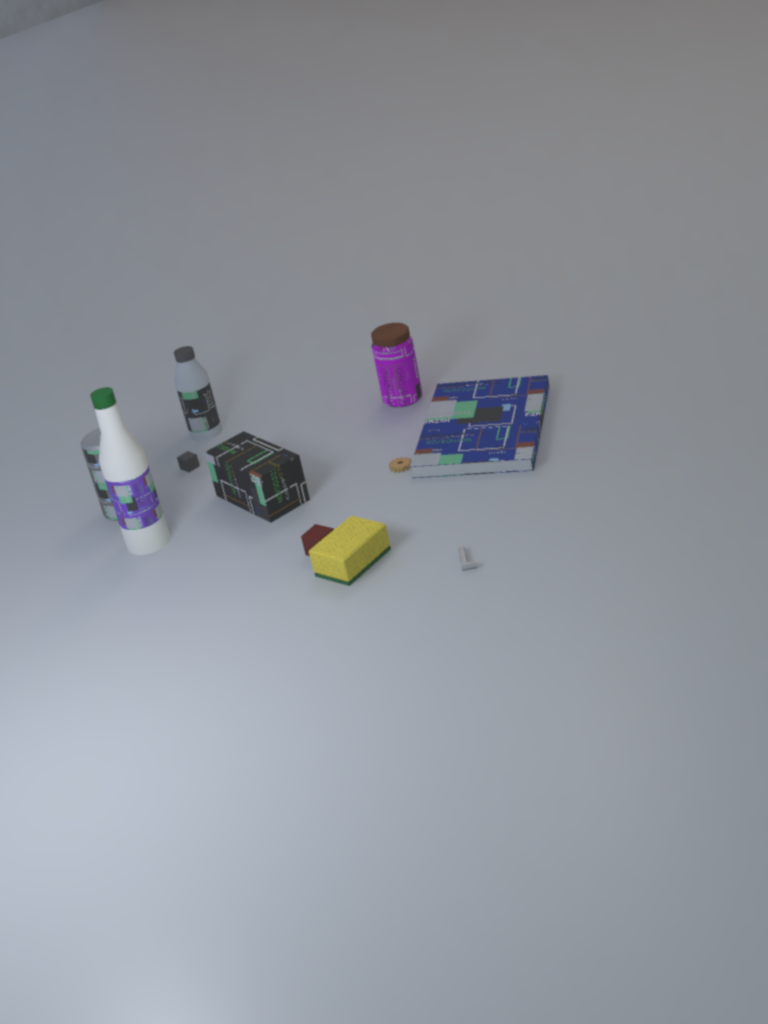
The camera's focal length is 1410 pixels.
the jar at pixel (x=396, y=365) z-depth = 2.1m.
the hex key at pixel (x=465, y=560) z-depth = 1.7m.
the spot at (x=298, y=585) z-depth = 1.8m.
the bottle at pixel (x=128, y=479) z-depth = 1.8m.
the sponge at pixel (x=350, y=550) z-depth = 1.7m.
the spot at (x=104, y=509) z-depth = 2.0m.
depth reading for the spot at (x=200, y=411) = 2.1m.
